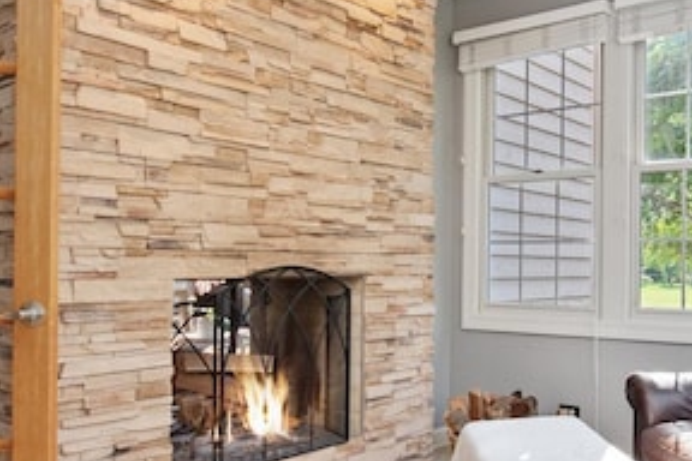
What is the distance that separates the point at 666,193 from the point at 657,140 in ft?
0.95

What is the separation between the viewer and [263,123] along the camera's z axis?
3160 millimetres

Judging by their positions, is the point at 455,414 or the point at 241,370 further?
the point at 455,414

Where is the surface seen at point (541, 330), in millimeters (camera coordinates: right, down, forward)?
(1119, 569, 4073)

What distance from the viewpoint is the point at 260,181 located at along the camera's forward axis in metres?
3.14

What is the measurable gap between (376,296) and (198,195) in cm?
111

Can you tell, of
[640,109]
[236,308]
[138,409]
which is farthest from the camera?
[640,109]

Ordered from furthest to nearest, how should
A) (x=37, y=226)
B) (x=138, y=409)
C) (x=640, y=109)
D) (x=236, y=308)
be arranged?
1. (x=640, y=109)
2. (x=236, y=308)
3. (x=138, y=409)
4. (x=37, y=226)

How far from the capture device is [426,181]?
3.95 m

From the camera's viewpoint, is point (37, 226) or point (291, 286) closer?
point (37, 226)

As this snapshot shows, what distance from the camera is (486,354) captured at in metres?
4.35

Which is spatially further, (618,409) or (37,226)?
(618,409)

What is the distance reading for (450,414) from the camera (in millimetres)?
4071

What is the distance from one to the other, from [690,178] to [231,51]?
229cm

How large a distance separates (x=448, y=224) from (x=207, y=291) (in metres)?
1.92

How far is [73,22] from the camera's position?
2587mm

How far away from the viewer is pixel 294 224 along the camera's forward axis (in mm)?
3276

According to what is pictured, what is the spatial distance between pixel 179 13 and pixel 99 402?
55.0 inches

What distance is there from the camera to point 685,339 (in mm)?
3434

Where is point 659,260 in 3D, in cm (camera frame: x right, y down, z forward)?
(164, 16, 366)

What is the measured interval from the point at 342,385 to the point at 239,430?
546 mm

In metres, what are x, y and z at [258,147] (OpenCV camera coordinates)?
(-0.33, -0.33, 3.13)

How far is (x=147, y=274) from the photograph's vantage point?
273cm
